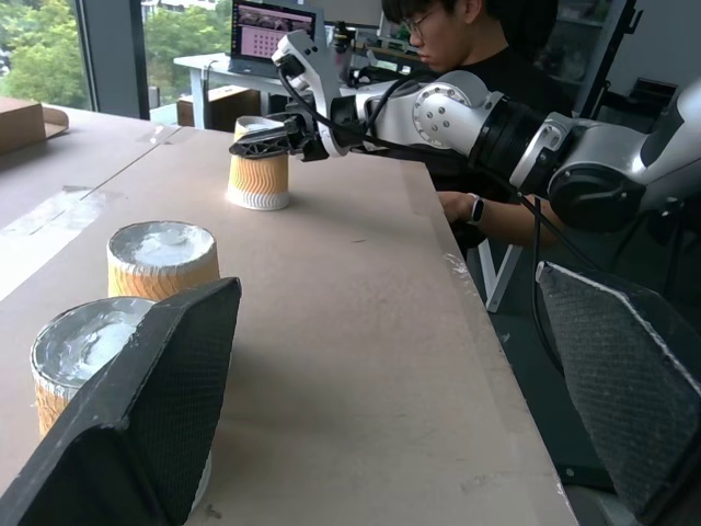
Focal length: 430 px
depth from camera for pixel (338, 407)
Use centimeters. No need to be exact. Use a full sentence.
The camera is separated from pixel (338, 407) by 26 cm.
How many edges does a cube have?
A cube has 12 edges.
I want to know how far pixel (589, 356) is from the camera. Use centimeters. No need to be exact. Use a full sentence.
The scene depth at pixel (589, 356) is 8 cm.
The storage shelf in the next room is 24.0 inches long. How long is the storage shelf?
24.0 inches
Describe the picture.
A robot arm reaches for one of three upside-down cups on a table while a person with glasses sits nearby, with black gripper fingers in the foreground.
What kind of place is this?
An indoor robotics workspace
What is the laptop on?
A white desk
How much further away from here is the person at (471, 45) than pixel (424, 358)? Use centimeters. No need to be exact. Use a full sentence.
The extra depth of the person at (471, 45) over pixel (424, 358) is 50 cm.
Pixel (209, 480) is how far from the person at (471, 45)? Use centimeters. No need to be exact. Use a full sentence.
The straight-line distance between the person at (471, 45) and pixel (209, 480) is 84 cm.
